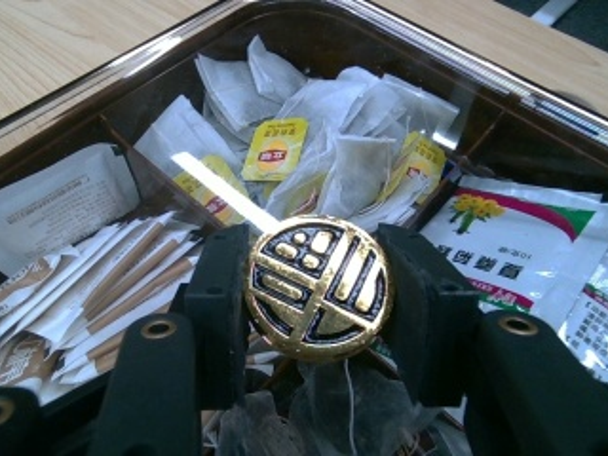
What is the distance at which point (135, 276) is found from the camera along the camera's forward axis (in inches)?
5.94

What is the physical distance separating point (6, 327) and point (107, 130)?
85 millimetres

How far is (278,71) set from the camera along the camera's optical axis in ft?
0.694

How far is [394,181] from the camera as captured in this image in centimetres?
18.8

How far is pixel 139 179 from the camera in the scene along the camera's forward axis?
0.611 ft

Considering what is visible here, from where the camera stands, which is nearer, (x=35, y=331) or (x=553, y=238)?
(x=35, y=331)

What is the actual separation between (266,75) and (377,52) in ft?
0.183

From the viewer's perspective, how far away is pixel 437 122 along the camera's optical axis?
202mm

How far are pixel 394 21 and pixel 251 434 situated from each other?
0.625 ft

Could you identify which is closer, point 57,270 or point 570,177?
point 57,270

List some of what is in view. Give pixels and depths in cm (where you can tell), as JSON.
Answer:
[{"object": "yellow flower", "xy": [477, 206], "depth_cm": 18.9}, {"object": "round black-and-gold disc", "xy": [318, 287]}]

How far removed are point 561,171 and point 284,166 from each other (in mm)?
119

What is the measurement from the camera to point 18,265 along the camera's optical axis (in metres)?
0.172

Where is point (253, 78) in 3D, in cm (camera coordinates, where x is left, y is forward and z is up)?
(2.6, 20.5, 7.5)

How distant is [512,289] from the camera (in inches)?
5.95

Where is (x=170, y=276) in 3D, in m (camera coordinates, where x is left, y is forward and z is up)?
(0.051, 0.153, -0.018)

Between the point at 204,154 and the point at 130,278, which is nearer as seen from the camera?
the point at 130,278

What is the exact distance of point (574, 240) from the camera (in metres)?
0.162
